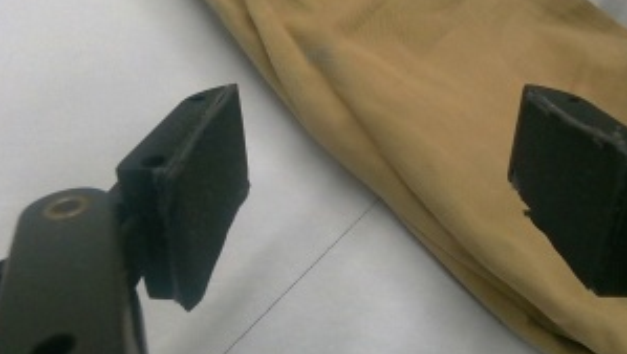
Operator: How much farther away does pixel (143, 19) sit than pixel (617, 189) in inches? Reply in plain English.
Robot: The extra depth of pixel (143, 19) over pixel (617, 189) is 4.5 inches.
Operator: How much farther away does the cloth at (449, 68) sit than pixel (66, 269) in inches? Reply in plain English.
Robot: The extra depth of the cloth at (449, 68) over pixel (66, 269) is 4.8 inches.
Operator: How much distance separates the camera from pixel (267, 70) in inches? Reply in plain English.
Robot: Pixel (267, 70) lies at roughly 6.9 inches from the camera.
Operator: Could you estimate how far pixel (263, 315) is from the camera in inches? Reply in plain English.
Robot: Relative to the camera, pixel (263, 315) sits at a depth of 5.6 inches.
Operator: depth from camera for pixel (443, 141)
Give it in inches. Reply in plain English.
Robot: The depth of pixel (443, 141) is 6.4 inches.
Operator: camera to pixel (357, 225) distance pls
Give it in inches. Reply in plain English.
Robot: Pixel (357, 225) lies at roughly 6.4 inches from the camera.
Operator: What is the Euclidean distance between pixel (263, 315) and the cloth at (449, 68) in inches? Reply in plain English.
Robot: Between pixel (263, 315) and the cloth at (449, 68), the distance is 4.8 inches.
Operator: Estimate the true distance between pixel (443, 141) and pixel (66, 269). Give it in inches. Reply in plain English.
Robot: As the crow flies, pixel (443, 141) to pixel (66, 269) is 5.1 inches.
